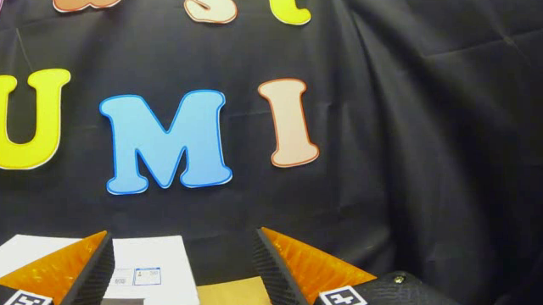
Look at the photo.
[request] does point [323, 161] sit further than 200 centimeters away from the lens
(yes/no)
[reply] no
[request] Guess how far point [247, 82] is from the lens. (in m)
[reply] about 0.786 meters
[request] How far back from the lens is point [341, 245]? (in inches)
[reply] about 35.4 inches
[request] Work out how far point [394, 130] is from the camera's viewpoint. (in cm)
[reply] about 85.9 centimeters
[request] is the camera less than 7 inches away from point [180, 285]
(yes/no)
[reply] no
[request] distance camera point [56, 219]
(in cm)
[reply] about 52.8 centimeters
